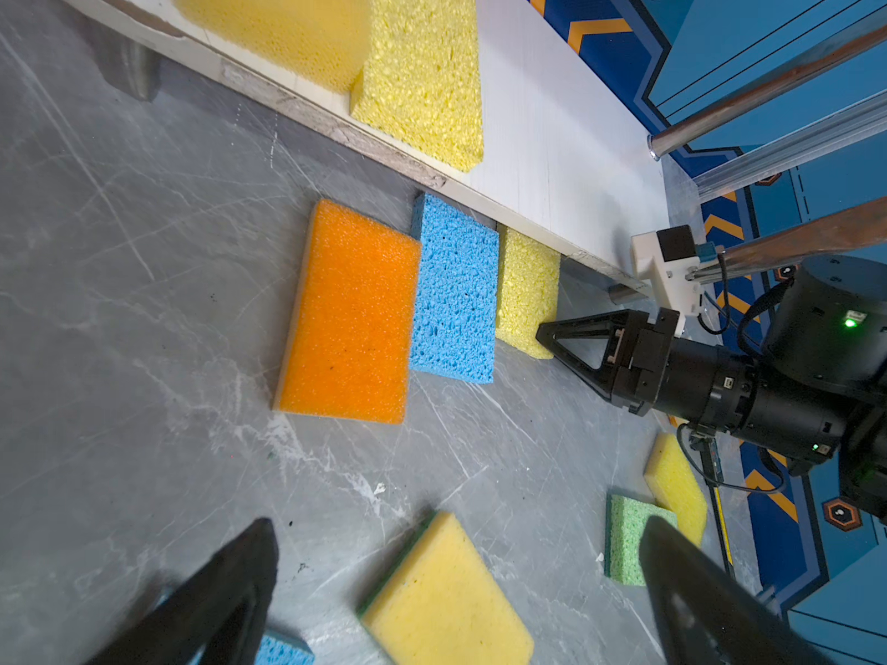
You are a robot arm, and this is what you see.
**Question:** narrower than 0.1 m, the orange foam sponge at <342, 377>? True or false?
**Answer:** true

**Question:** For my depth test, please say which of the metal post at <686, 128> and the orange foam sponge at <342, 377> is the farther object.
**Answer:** the metal post

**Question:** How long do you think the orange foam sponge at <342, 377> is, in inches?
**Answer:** 4.4 in

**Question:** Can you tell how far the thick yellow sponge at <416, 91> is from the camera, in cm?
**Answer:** 19.4 cm

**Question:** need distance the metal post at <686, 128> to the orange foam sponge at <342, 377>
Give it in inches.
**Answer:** 17.6 in

